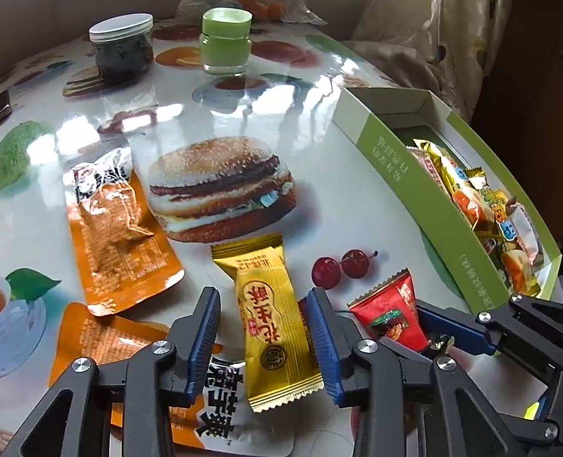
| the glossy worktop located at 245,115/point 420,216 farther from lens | glossy worktop located at 245,115 |
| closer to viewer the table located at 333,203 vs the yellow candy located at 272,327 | yellow candy |
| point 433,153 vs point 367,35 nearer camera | point 433,153 |
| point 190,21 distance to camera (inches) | 13 |
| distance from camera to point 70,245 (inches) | 5 |
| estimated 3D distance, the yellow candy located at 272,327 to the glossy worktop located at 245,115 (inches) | 7 |
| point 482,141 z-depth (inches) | 9 |
